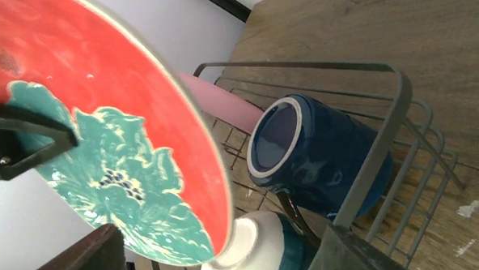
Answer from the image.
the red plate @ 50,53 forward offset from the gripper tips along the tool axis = 0.121 metres
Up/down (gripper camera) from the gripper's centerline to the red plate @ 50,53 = up
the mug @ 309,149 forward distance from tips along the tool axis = 0.122 metres
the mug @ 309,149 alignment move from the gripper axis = right 0.060 metres, down 0.035 metres
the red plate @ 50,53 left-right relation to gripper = left
